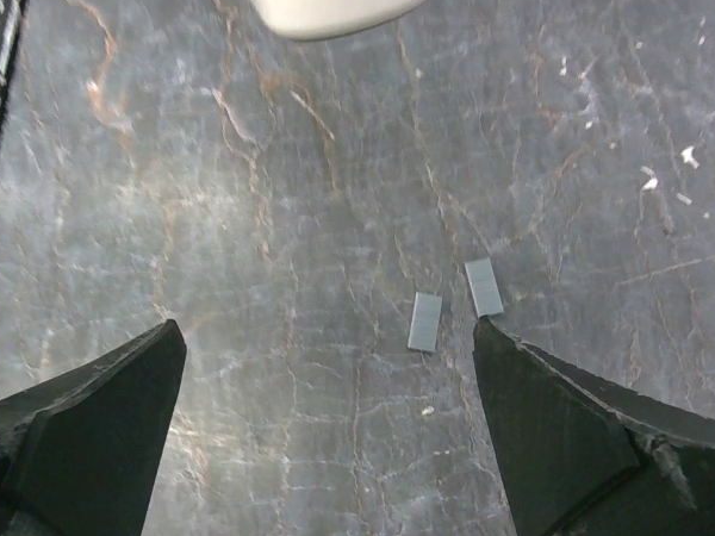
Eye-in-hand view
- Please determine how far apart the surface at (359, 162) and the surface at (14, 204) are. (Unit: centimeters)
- Approximately 17.4cm.
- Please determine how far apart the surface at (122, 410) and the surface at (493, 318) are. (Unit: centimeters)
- Approximately 18.4cm.
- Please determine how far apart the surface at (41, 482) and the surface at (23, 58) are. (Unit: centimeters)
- Approximately 26.9cm.
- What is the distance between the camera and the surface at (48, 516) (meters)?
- Its depth is about 0.076m.
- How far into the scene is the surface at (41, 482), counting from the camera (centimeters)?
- It's about 7.4cm away.
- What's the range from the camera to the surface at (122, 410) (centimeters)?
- That's 10.3cm.
